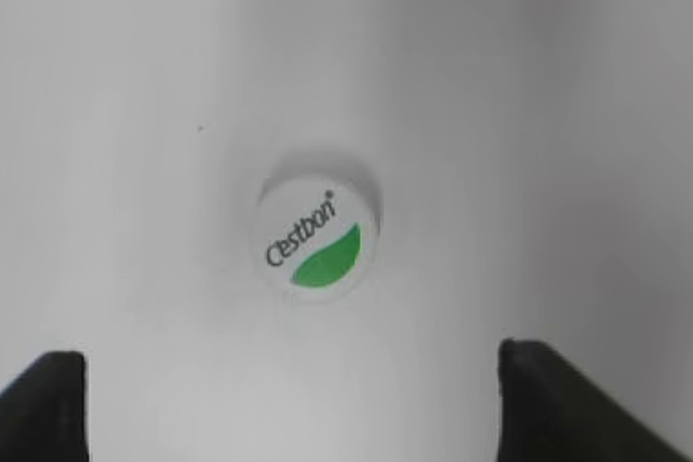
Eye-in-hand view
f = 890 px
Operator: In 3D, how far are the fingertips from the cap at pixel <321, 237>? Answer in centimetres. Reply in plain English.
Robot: From the end effector fingertips to the cap at pixel <321, 237> it is 8.8 centimeters.
